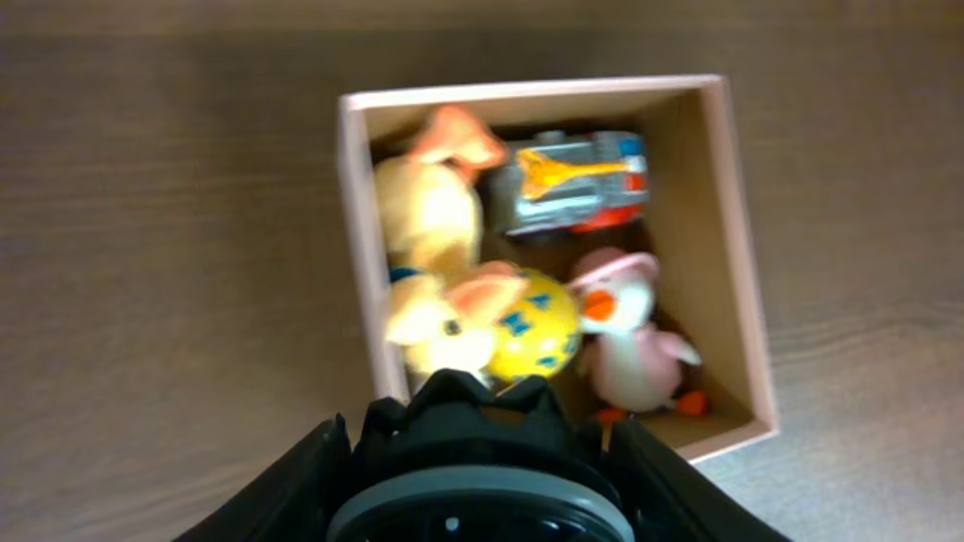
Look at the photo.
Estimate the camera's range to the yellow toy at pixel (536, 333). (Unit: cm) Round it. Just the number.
25

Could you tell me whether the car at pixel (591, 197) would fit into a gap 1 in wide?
no

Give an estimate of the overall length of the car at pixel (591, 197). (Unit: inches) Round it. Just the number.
3

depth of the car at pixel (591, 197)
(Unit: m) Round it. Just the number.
0.26

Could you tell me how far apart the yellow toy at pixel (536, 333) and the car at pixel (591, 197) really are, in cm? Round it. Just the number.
8

